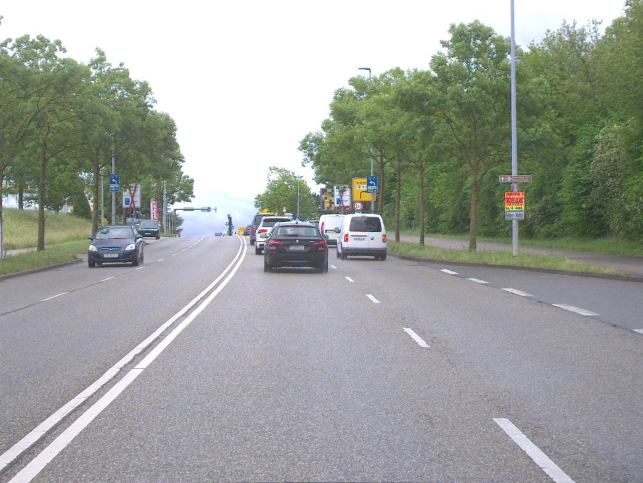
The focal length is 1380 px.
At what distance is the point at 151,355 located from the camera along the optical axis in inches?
597

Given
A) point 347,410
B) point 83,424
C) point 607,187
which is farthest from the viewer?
point 607,187

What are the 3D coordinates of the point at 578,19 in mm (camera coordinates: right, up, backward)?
(10806, 9280, -57936)

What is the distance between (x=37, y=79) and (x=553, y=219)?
2844cm

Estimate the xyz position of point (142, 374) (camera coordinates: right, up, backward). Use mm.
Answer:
(-1723, -1267, -13262)

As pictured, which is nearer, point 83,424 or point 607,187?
point 83,424

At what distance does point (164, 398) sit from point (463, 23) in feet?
125

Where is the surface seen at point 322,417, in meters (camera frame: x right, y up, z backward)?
(0.00, -1.34, -10.57)

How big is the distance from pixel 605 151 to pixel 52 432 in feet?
159

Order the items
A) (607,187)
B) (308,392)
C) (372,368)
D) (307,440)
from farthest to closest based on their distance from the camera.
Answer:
(607,187) → (372,368) → (308,392) → (307,440)

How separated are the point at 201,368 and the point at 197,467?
17.6 feet

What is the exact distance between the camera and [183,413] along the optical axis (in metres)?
10.7

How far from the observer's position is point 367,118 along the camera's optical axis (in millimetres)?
64843

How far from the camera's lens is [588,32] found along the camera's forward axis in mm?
57857

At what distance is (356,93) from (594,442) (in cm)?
6896

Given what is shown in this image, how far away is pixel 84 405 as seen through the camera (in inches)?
437

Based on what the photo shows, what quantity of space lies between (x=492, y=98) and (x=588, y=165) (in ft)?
29.6

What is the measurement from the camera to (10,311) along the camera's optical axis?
2360cm

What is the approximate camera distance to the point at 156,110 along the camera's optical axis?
247 feet

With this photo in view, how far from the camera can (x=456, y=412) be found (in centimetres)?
1111

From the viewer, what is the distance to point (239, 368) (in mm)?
13786

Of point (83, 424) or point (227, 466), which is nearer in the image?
point (227, 466)

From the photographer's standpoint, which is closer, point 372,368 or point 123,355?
point 372,368
